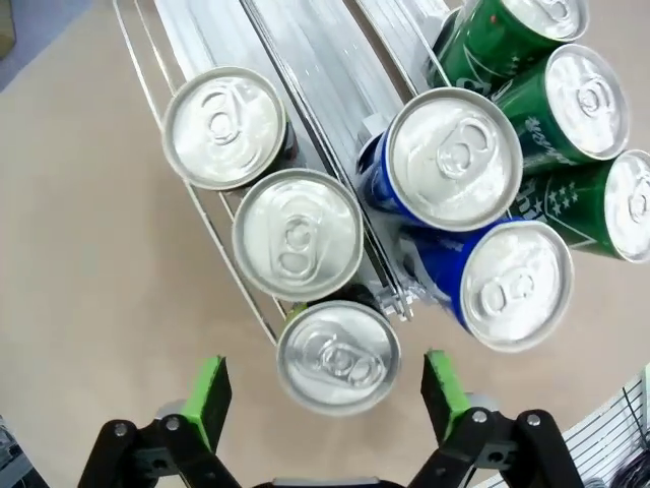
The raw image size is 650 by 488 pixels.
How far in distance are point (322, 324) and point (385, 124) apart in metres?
0.138

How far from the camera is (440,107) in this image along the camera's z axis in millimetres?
121

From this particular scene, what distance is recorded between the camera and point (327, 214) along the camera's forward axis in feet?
0.466

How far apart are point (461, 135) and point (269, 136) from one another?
0.242ft

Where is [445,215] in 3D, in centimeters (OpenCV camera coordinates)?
(4.1, -1.1, 12.4)

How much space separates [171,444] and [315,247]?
0.290 ft

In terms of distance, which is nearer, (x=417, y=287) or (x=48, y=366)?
(x=417, y=287)

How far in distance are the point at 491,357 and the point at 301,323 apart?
0.207 m

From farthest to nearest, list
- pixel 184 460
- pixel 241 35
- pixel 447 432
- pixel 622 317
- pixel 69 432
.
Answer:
pixel 69 432 > pixel 622 317 > pixel 241 35 > pixel 447 432 > pixel 184 460

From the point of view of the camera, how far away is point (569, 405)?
282 millimetres

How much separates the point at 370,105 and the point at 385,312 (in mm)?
152

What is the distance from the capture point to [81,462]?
0.974 ft

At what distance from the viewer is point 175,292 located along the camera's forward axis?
275 millimetres

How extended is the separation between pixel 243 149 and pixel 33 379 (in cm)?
37.4

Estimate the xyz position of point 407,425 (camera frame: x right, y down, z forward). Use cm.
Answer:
(6.9, 15.4, 28.4)

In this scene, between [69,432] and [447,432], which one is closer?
[447,432]

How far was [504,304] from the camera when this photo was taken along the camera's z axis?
12.7cm

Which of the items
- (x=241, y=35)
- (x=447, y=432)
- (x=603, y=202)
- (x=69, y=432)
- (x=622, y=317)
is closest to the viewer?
(x=447, y=432)

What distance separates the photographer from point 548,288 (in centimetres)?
12.7

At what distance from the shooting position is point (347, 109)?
0.825ft

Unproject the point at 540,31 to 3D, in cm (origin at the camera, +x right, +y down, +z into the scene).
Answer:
(9.0, -9.0, 11.6)

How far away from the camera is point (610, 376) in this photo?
27.9 cm
